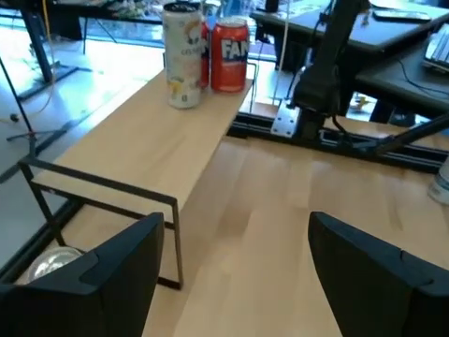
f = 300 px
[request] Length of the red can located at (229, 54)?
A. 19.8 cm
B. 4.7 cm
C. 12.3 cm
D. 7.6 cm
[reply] C
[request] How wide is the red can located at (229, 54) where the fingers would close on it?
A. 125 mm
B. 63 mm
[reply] B
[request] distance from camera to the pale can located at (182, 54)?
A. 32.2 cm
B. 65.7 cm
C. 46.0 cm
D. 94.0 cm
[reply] C
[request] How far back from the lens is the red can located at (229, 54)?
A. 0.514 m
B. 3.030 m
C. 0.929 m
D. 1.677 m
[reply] A
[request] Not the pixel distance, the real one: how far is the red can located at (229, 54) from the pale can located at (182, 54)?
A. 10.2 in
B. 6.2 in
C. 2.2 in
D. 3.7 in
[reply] D
